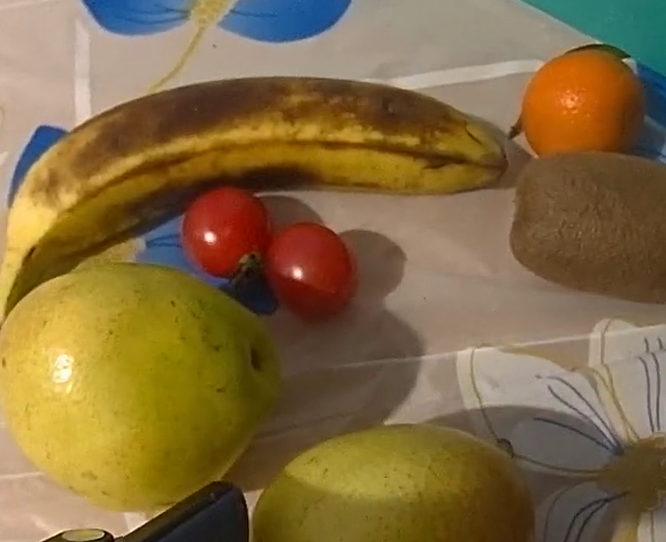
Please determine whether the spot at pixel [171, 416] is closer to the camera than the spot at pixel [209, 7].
yes
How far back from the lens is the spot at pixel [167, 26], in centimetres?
approximately 29.0 cm
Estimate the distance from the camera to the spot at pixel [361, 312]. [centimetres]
approximately 22.9 cm
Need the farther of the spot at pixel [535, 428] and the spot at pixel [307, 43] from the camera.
the spot at pixel [307, 43]
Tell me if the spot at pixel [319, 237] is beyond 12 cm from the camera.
yes
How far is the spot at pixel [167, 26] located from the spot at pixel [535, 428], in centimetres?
approximately 20.3 cm
